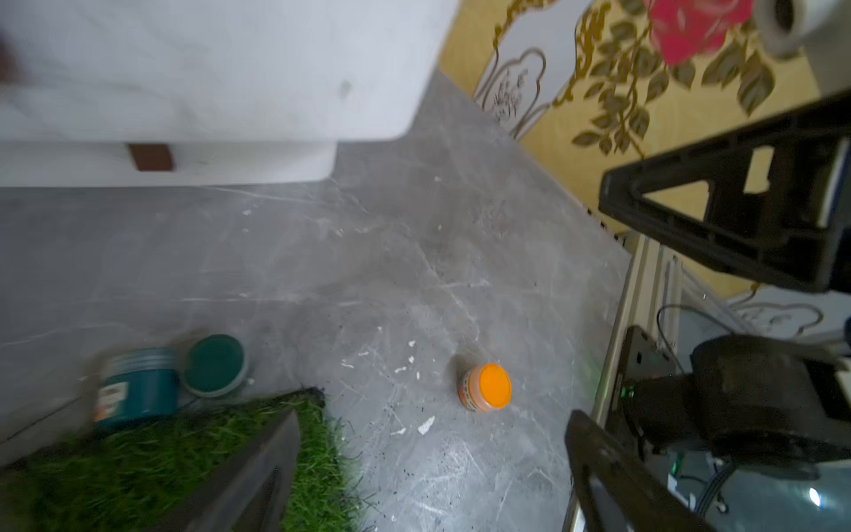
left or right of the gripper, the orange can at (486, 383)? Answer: Right
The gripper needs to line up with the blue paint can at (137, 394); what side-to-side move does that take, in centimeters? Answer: 15.5 centimeters to the left
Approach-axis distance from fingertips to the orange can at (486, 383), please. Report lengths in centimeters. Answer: Approx. 10.7 centimeters
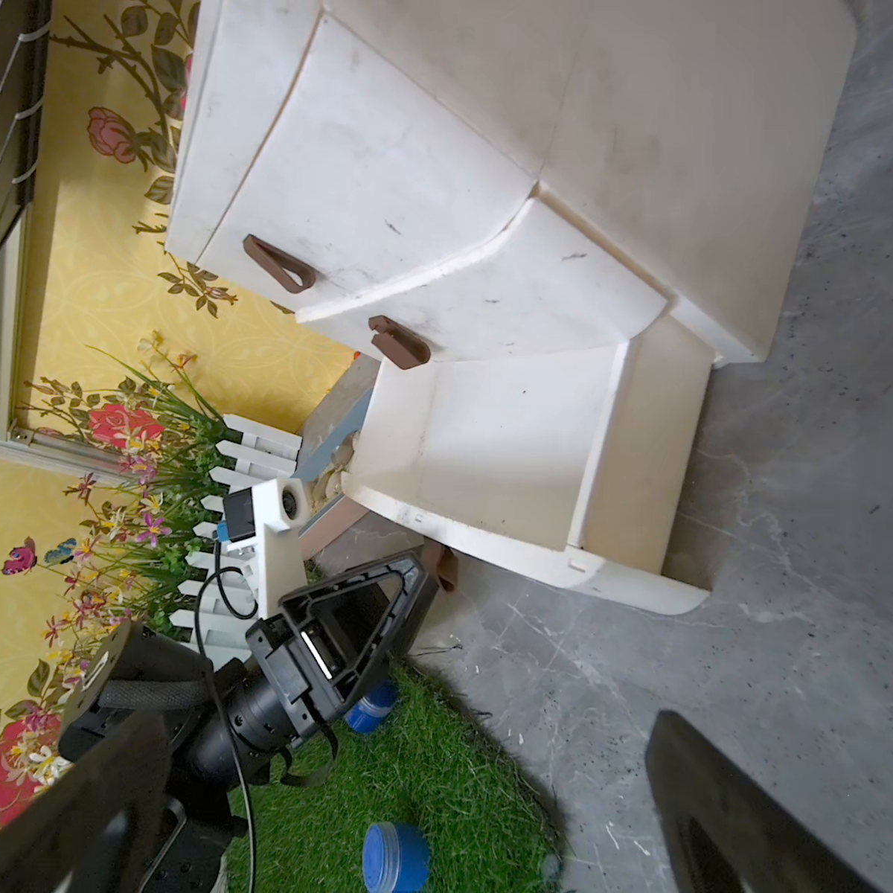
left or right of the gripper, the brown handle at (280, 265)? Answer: Left
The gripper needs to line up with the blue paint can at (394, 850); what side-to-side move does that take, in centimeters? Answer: 0.3 centimeters to the left
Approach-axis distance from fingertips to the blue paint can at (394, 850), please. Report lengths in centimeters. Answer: Approx. 10.6 centimeters
